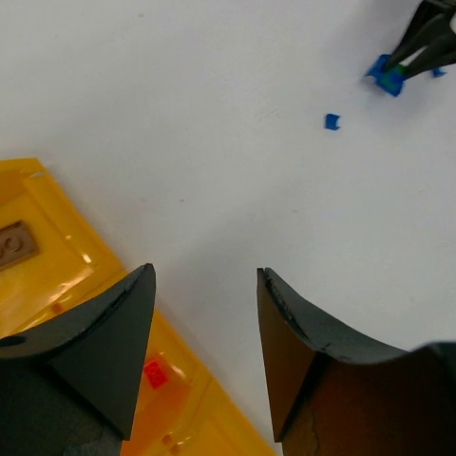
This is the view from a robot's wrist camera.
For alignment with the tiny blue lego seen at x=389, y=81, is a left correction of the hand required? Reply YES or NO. NO
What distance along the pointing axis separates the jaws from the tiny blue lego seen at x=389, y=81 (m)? Approximately 0.340 meters
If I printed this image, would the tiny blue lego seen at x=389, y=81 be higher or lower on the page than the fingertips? Higher
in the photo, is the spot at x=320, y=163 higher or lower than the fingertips Higher
